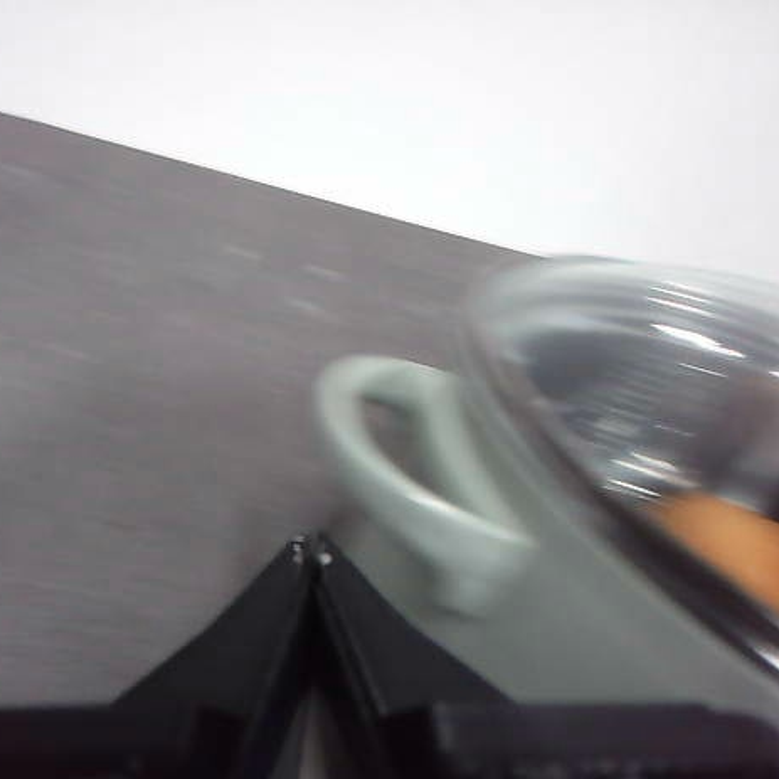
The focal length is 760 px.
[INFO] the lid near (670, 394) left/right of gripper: right
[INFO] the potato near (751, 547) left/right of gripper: right
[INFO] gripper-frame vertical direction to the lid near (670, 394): down
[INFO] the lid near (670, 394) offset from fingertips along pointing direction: 17 centimetres
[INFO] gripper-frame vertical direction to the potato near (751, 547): down
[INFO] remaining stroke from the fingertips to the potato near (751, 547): 14 centimetres
